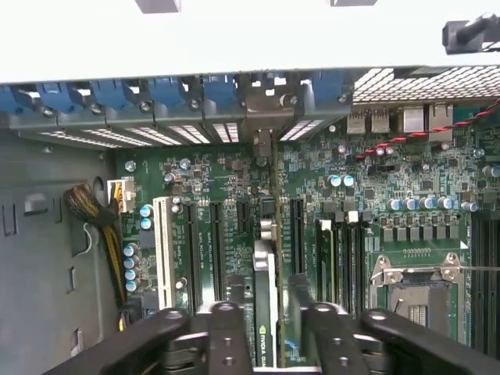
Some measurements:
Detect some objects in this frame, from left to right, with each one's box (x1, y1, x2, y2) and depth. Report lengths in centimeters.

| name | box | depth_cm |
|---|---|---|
| black yellow cable bundle | [64, 183, 127, 307] | 16.8 |
| green computer motherboard | [117, 116, 500, 366] | 24.0 |
| red black twisted wire | [357, 98, 500, 159] | 21.3 |
| metal cpu socket | [370, 252, 465, 343] | 24.1 |

